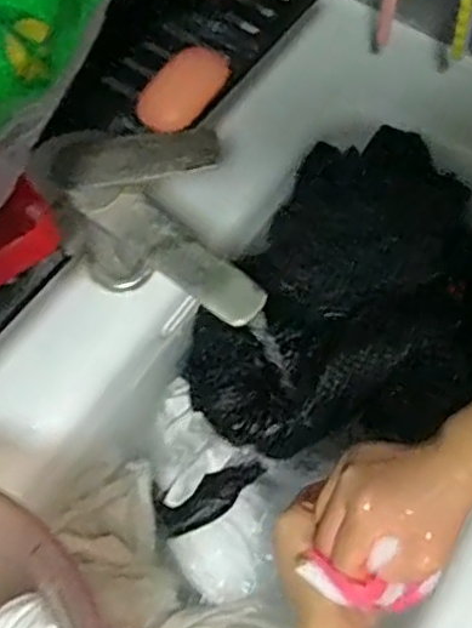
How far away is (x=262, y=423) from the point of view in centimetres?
64.1

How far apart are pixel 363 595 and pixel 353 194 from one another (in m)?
0.415

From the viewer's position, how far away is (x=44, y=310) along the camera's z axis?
2.177 ft

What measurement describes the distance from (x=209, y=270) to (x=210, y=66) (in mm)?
178

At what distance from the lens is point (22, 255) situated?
51.0 centimetres

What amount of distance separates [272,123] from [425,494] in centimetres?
43.2

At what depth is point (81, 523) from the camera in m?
0.648

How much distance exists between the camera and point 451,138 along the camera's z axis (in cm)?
70.9

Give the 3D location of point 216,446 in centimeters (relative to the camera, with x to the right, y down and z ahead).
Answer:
(-1.4, 11.4, 65.8)

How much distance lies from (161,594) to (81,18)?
0.472 metres

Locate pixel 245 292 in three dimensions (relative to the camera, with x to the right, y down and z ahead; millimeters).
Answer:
(8, -16, 512)

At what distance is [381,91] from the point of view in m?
0.740

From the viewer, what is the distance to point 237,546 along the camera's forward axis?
0.624 meters

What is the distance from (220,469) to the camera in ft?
2.110

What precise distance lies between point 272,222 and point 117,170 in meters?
0.248

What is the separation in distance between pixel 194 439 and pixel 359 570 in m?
0.254

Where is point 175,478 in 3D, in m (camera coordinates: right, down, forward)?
(-0.049, 0.138, 0.648)

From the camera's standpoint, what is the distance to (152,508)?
648 millimetres
